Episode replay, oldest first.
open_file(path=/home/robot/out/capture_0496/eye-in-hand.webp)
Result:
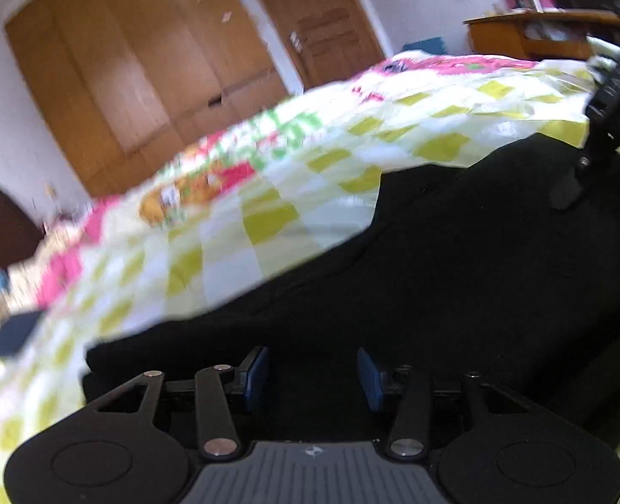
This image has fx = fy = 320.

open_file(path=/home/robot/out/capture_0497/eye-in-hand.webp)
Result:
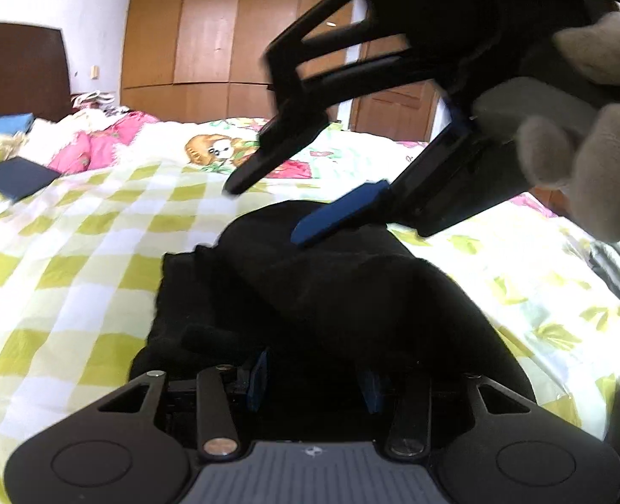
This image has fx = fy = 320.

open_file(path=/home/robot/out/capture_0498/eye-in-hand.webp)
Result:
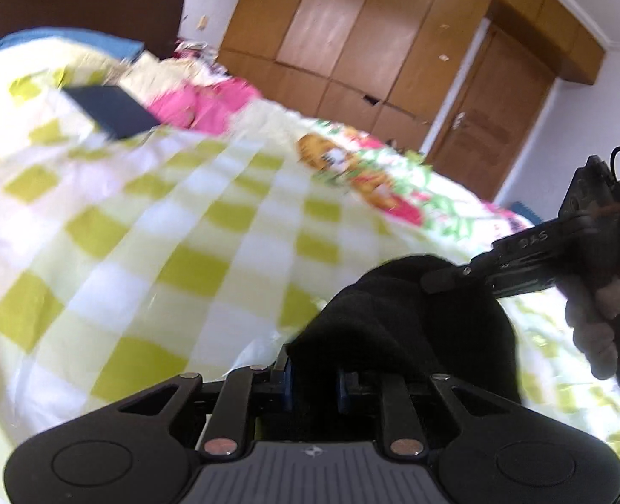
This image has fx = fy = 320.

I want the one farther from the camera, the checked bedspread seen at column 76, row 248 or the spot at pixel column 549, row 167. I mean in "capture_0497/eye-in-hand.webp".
That would be the checked bedspread seen at column 76, row 248.
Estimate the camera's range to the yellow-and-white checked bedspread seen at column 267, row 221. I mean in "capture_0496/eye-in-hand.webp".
Close to 32.9 cm.
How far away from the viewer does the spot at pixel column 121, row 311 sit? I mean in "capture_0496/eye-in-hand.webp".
Its depth is about 32.9 cm.
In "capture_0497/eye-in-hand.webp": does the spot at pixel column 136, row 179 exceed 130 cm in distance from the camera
No
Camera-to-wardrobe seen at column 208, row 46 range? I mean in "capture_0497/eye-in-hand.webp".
About 180.9 cm.
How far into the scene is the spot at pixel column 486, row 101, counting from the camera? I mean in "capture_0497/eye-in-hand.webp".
That's 9.2 cm.
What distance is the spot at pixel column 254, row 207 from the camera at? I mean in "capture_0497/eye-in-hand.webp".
Maybe 43.4 cm.
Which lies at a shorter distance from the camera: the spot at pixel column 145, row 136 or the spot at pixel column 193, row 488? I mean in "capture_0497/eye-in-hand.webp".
The spot at pixel column 193, row 488 is the nearer one.
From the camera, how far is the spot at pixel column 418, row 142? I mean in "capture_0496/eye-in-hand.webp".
Its depth is about 37.5 cm.
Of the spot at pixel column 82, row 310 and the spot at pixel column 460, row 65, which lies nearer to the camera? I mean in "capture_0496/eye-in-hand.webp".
I'd say the spot at pixel column 82, row 310.
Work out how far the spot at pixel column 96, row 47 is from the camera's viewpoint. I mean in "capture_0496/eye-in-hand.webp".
Its depth is about 150.1 cm.
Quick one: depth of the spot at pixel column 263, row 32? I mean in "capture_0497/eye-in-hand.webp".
The camera is 183.3 cm from the spot at pixel column 263, row 32.
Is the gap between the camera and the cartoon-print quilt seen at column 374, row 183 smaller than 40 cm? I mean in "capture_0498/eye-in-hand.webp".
No
